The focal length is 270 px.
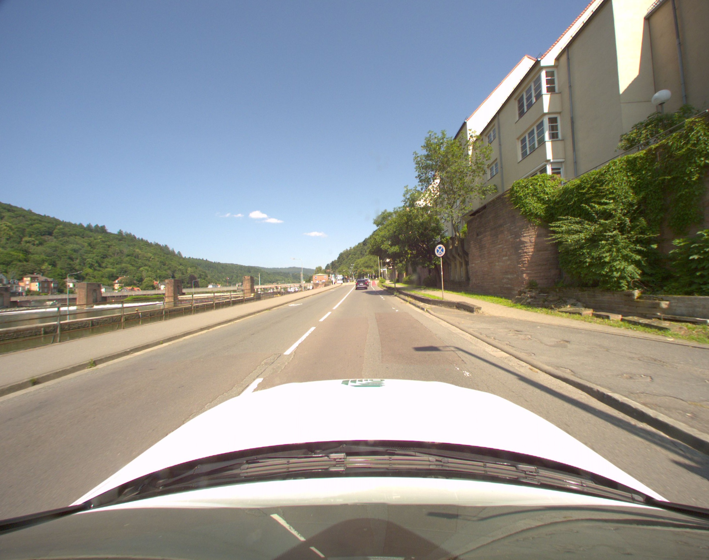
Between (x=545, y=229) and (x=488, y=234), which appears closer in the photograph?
(x=545, y=229)

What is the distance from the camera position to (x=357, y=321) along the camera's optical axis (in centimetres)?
964

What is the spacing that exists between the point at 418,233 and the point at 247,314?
58.0 ft

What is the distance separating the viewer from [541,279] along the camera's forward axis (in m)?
11.9

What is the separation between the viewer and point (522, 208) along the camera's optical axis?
12.4 meters

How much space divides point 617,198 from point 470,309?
571 centimetres

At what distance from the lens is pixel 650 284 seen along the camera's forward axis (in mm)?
7514

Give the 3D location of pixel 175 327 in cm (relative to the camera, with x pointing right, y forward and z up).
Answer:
(-701, 1009, -183)

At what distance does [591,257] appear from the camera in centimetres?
841

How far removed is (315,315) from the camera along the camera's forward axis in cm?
1181

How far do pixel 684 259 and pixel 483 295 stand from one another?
8.78m

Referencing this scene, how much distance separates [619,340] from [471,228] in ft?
44.5

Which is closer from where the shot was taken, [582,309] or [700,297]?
[700,297]

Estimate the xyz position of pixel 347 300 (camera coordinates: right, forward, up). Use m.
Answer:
(-0.91, 20.20, -1.67)

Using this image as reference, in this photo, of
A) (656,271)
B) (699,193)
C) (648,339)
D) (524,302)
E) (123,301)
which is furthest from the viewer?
(524,302)

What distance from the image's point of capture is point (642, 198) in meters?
7.83

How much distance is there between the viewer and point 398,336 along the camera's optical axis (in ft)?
22.8

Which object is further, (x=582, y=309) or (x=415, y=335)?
(x=582, y=309)

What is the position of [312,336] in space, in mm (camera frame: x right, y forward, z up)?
(-1281, 7228, -1560)

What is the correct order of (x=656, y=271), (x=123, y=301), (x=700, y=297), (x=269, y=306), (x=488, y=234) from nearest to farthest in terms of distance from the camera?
(x=700, y=297)
(x=656, y=271)
(x=123, y=301)
(x=488, y=234)
(x=269, y=306)

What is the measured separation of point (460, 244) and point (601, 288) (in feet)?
41.7

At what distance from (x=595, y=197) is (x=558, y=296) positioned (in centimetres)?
362

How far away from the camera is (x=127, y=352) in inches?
270
